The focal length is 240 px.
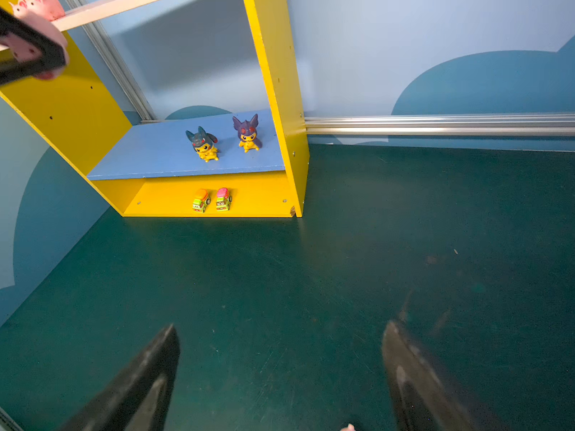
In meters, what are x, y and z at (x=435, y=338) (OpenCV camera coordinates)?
(0.212, 0.163, 0.371)

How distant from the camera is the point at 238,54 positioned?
578 mm

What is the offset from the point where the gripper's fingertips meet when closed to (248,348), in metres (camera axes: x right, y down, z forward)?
(-0.060, 0.156, 0.306)

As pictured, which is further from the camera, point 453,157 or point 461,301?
point 453,157

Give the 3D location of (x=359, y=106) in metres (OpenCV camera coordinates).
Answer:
(0.176, -0.252, 0.593)

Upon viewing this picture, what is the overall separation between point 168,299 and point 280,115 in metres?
0.394

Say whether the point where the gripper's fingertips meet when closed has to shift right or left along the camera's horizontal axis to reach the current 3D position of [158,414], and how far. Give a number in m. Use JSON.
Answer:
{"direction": "left", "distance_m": 0.038}

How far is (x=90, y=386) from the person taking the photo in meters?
0.408

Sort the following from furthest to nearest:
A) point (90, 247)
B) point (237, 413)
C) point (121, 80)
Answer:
point (121, 80) > point (90, 247) > point (237, 413)

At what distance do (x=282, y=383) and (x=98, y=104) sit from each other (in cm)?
69.9

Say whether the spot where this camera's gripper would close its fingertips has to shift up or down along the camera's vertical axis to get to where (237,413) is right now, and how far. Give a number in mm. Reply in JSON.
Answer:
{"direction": "down", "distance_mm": 217}

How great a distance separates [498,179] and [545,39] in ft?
0.756

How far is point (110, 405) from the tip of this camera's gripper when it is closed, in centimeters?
5.4

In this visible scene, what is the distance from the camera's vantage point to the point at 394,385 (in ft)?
0.304

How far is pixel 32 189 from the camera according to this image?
535 mm

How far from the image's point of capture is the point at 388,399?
1.113ft

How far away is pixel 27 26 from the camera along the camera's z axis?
143 millimetres

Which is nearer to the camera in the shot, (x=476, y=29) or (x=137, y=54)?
(x=476, y=29)

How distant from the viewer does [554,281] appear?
38.9 centimetres

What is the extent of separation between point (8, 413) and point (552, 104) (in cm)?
112.5

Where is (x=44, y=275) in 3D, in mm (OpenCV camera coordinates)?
(-611, 140, 578)

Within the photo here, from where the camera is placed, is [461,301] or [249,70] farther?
[249,70]

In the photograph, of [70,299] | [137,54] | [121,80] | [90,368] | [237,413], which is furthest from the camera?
[121,80]

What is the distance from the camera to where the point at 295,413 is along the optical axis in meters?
0.346

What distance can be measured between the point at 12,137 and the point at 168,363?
0.728 meters

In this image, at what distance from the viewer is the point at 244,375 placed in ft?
1.251

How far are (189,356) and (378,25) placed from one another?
26.29 inches
